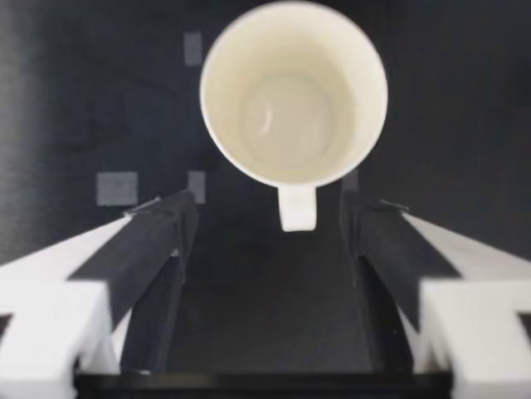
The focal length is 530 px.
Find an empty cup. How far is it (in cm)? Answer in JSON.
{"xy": [294, 92], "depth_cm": 30.7}
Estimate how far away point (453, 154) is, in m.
0.310
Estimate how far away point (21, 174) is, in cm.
30.8
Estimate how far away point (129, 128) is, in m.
0.309
